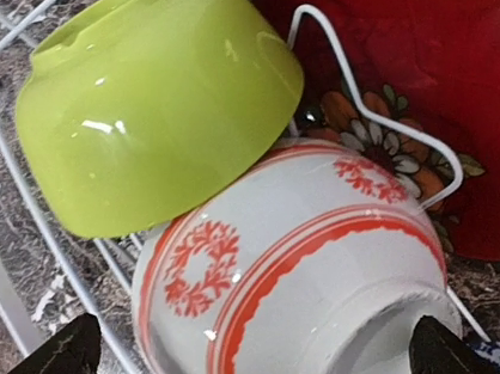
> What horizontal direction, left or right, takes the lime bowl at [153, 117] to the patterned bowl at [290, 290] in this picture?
Right.
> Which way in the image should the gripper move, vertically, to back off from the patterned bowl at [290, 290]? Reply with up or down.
Down.
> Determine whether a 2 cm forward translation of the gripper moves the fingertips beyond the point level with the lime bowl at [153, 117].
No.
